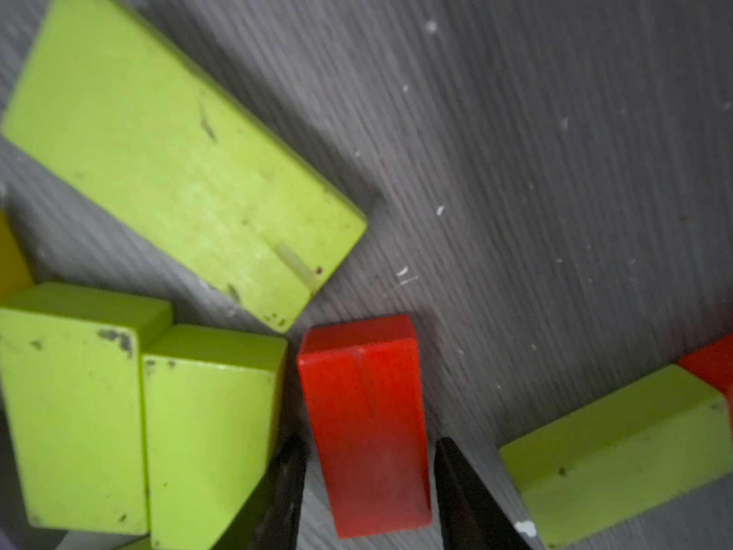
Q1. Tell me the distance from the viewpoint to the red block at (364, 404). (in mm) No need to be exact. Format: JSON
A1. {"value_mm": 74}

Q2. Depth estimate for point (91, 181), please. (in mm) No need to be exact. Format: JSON
A2. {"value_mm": 57}

Q3. camera to point (476, 111) distance pls
(in mm) No need to be exact. Format: JSON
A3. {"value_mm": 68}

Q4. If I'm looking through this camera, how far away is point (573, 124) (mm)? No need to be exact. Format: JSON
A4. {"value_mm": 69}

Q5. Could you estimate how far point (663, 65) is from the camera (mm)? No need to be exact. Format: JSON
A5. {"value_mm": 66}

Q6. What distance separates point (41, 249) from the camera (mm)? No need to be exact. Format: JSON
A6. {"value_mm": 75}

Q7. What's the camera depth reading for point (70, 317) (mm)? No need to be exact. Format: JSON
A7. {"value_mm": 67}

Q8. camera to point (410, 48) distance pls
(in mm) No need to be exact. Format: JSON
A8. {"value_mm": 64}

